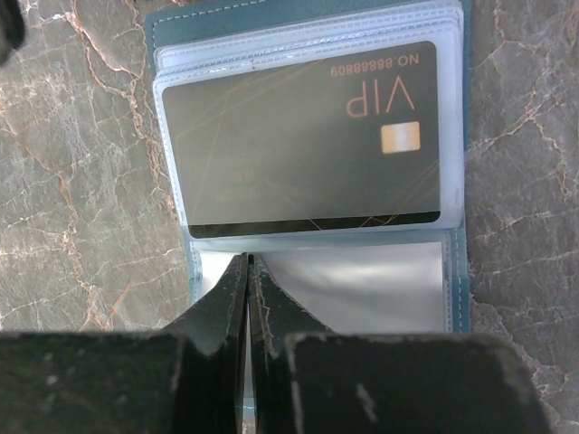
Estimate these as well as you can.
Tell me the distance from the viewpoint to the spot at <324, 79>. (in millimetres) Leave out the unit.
121

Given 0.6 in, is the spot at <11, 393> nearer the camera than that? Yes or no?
no

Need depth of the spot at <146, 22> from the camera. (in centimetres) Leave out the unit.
14.5

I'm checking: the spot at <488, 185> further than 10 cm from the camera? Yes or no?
yes

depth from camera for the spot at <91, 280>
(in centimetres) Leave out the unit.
16.8

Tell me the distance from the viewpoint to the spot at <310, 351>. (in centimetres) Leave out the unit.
3.3

